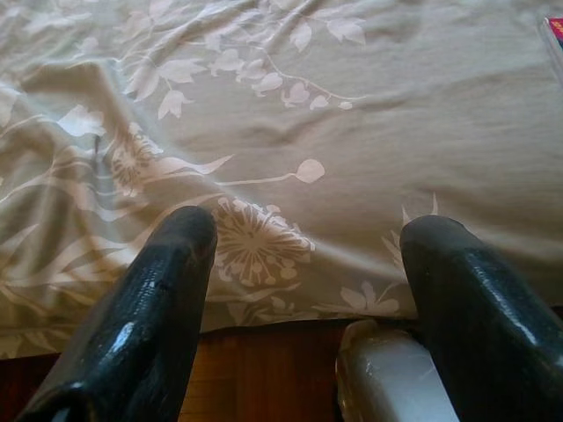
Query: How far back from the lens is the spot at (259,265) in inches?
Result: Roughly 10.7 inches.
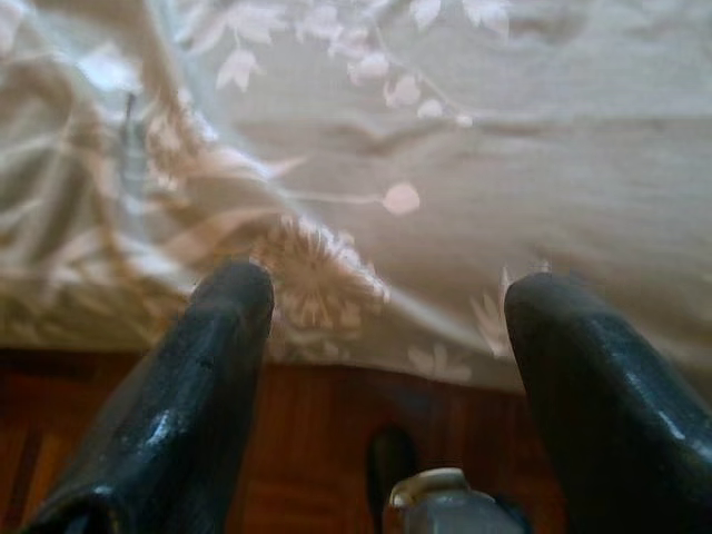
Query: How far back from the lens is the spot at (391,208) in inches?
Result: Roughly 10.3 inches.
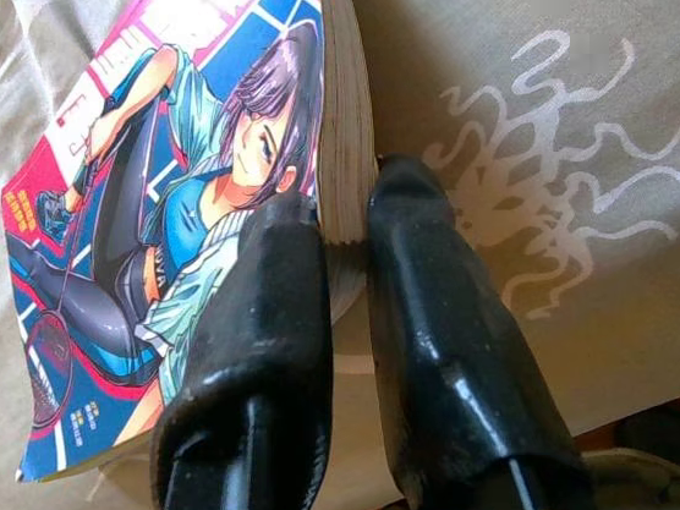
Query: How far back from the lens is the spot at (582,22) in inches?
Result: Roughly 3.8 inches.
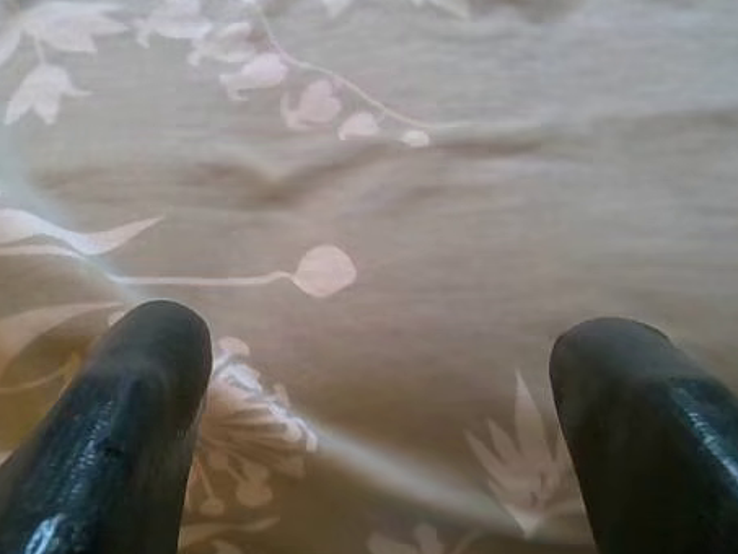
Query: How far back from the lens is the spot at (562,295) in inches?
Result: Roughly 9.2 inches.
